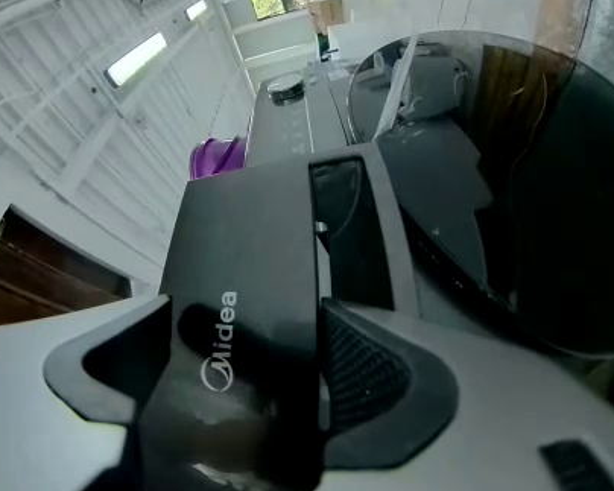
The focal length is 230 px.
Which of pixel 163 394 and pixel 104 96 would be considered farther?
pixel 104 96

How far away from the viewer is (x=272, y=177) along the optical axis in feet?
0.403

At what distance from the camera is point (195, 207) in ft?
0.382

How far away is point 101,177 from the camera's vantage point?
1.439 metres

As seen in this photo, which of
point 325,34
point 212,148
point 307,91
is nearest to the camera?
point 307,91

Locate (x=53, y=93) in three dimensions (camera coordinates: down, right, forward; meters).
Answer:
(-0.932, -1.625, 0.691)

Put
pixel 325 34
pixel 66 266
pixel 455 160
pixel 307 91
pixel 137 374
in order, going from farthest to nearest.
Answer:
pixel 325 34
pixel 66 266
pixel 307 91
pixel 455 160
pixel 137 374

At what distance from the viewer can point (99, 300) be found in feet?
4.305

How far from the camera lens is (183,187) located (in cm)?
274.9

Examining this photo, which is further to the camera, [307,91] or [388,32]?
[388,32]

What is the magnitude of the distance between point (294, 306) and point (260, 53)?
6010 mm

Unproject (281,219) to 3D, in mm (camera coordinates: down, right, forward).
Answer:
(-13, -12, 117)

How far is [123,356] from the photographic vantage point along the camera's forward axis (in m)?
0.069

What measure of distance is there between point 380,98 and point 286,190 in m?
0.211

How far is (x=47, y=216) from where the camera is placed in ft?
2.787

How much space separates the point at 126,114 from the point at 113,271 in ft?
4.753

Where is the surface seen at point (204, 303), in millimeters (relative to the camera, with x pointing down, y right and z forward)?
(30, -49, 107)

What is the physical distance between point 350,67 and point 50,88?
2158mm

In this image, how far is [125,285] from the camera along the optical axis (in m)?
1.705

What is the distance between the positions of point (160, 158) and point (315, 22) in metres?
3.746

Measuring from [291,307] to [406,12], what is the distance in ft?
8.316

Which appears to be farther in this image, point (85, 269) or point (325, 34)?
point (325, 34)

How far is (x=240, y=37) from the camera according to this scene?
362.6 cm
